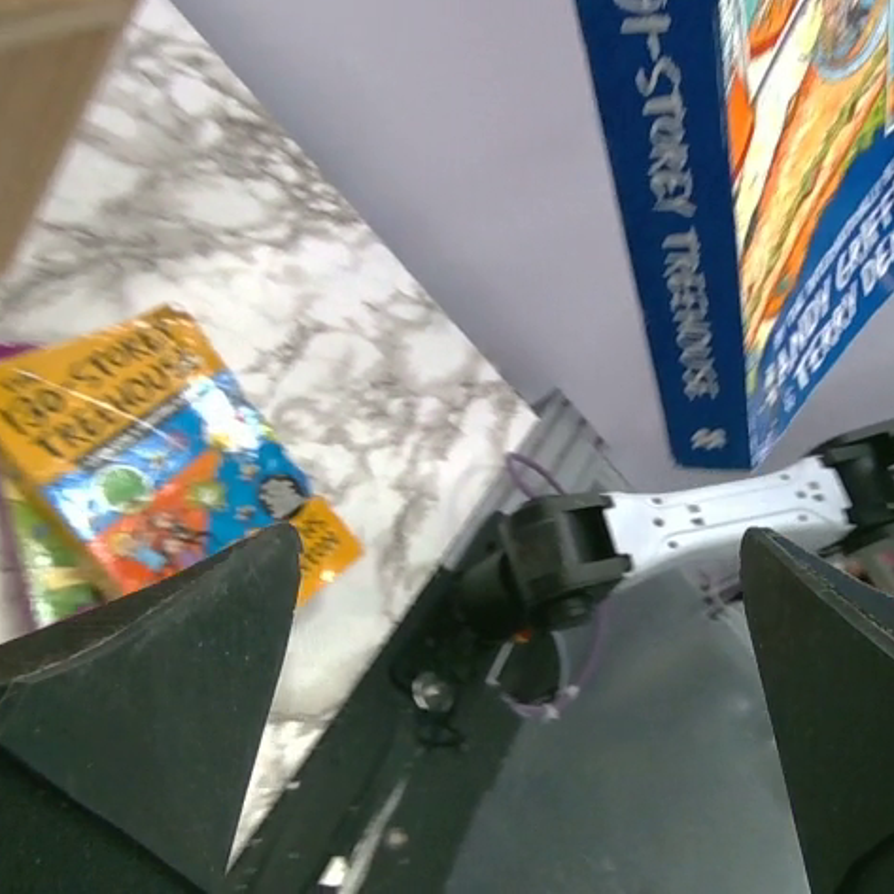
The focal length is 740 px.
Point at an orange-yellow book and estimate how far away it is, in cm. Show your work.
Location: (123, 426)
Opposite edges: (67, 535), (246, 402)
Apparent size = √((246 − 67)² + (535 − 402)²) = 223 px
Actual size ≈ 12.8 cm
Depth = focal length × actual size ÷ apparent size = 740 × 12.8 ÷ 223 = 42.5 cm
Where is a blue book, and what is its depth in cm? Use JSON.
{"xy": [758, 104], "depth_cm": 13.5}
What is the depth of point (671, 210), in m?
0.143
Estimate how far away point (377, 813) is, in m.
0.460
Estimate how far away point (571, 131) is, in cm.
67.8
